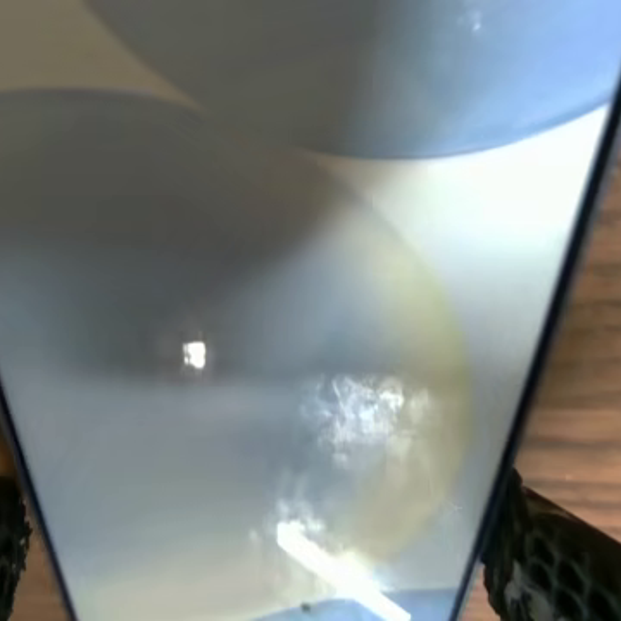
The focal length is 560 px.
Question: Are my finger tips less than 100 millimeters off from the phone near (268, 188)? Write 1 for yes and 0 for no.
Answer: 1

